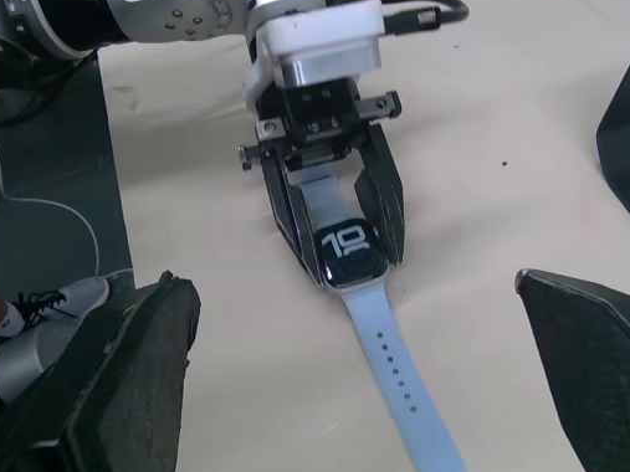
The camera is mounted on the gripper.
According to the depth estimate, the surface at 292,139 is 25.4 centimetres from the camera.
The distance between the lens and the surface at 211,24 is 26.6 centimetres.
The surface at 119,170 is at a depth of 34.0 centimetres.
